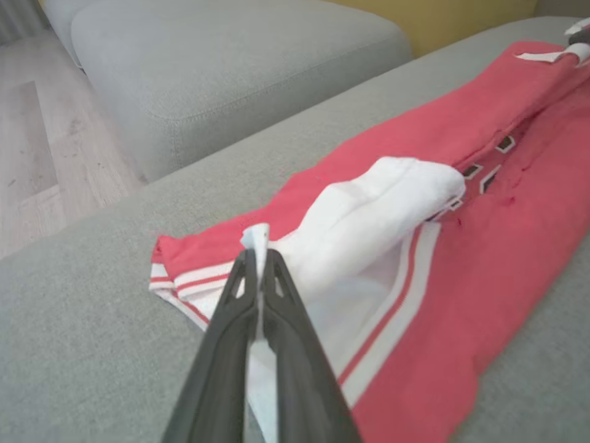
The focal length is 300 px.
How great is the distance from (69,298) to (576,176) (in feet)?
1.18

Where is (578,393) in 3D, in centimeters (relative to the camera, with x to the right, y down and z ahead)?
(13.3, 8.1, 14.6)

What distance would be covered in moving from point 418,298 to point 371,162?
0.10 metres

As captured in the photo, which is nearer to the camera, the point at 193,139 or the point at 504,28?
the point at 193,139

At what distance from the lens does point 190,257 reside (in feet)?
0.58

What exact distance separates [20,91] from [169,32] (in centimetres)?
146.8

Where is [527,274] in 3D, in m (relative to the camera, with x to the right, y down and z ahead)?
(0.126, 0.029, 0.175)

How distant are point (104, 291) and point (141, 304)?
0.04 m

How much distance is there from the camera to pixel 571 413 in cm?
14.1

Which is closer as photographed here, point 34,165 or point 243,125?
point 243,125

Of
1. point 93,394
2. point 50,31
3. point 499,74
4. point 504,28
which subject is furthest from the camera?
point 50,31

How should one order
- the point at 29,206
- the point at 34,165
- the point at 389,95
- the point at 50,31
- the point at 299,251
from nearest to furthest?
the point at 299,251 → the point at 389,95 → the point at 29,206 → the point at 34,165 → the point at 50,31

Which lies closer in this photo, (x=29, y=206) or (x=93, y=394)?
(x=93, y=394)

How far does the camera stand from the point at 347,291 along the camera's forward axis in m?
0.16

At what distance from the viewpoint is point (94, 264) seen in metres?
0.21

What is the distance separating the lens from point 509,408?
143mm

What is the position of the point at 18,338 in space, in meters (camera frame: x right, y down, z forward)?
(-0.187, 0.079, 0.175)

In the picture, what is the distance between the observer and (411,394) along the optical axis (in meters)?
0.14

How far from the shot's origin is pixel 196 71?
48.8 cm

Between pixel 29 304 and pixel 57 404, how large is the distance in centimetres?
9.0

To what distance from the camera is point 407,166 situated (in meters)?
0.16

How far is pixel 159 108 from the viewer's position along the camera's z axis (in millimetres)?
460

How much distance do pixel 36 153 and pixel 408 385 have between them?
136.8cm
